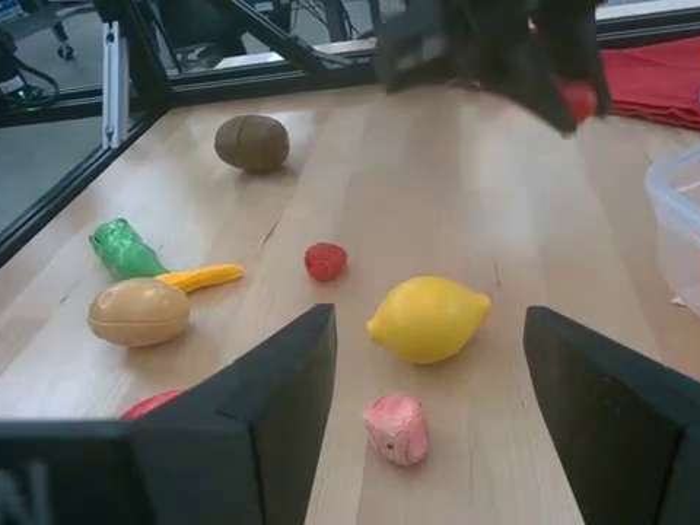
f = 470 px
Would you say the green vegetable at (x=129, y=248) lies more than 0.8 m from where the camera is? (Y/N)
N

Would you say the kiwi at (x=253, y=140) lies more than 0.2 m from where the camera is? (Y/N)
Y

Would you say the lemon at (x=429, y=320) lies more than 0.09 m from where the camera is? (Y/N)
Y

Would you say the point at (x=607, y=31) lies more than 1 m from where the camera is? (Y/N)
N

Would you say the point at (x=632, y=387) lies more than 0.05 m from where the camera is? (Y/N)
Y

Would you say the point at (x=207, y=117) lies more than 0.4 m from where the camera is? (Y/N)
Y

